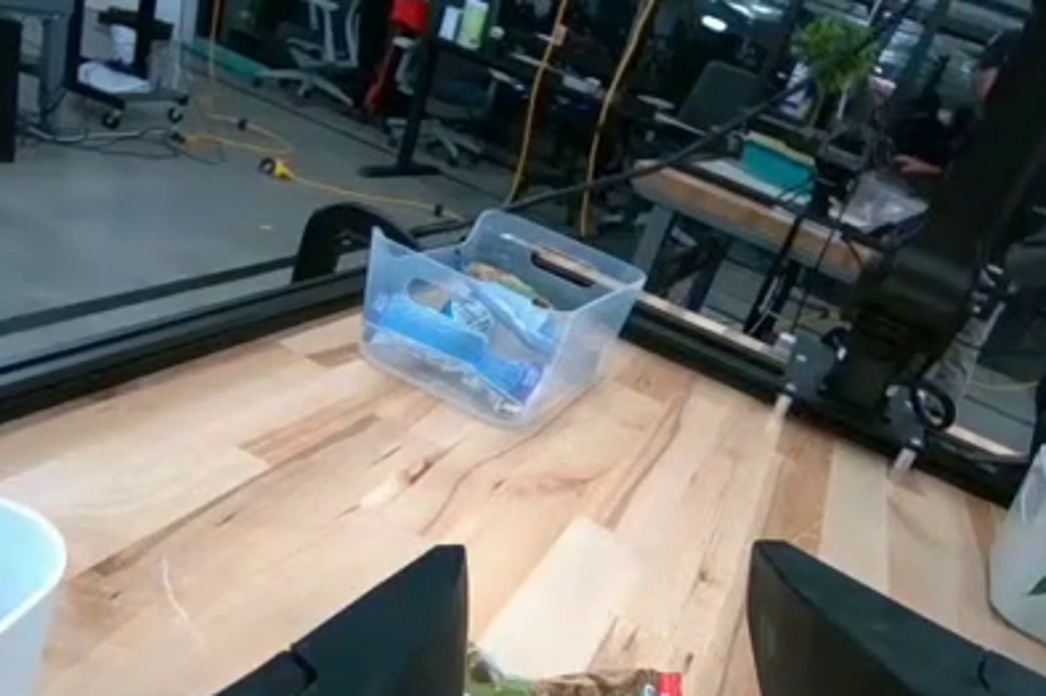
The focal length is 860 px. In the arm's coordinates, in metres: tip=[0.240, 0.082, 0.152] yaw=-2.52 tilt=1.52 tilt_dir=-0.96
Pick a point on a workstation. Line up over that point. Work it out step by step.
Workstation: pixel (375, 492)
Where the gripper would land: below the picture
Gap right in the picture ≈ -0.047 m
Gap up in the picture ≈ 0.290 m
Picture right, in the arm's axes = (cos(yaw), sin(yaw)) = (cos(-2.52), sin(-2.52)) = (-0.813, -0.582)
Picture up, in the arm's axes = (-sin(yaw), cos(yaw)) = (0.582, -0.813)
Move = gap right · picture right + gap up · picture up = -0.047 · (-0.813, -0.582) + 0.290 · (0.582, -0.813) = (0.207, -0.208) m
Target = tip + move = (0.240, 0.082) + (0.207, -0.208) = (0.447, -0.126) m
Distance to move = √(0.207² + (-0.208)²) = 0.293 m
Lined up before moving (within 0.02 m)? 0.293 ≥ 0.02, so no
